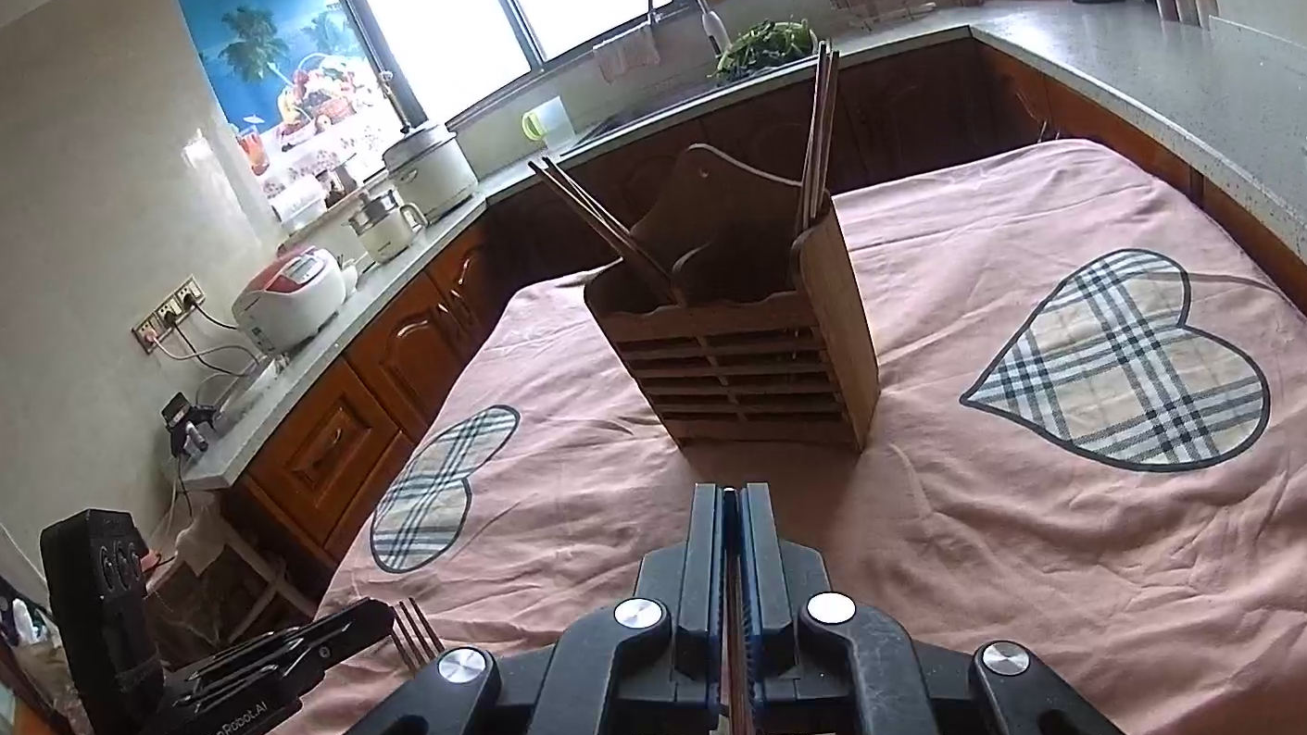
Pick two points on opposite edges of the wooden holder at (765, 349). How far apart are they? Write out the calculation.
Actual size ~ 18.0 cm
Opposite edges: (729, 440), (736, 161)
Size in the image = sqrt((736 - 729)**2 + (440 - 161)**2) = 279 px
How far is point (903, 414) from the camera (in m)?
0.347
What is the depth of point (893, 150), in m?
1.316
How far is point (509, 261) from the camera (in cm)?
164.9
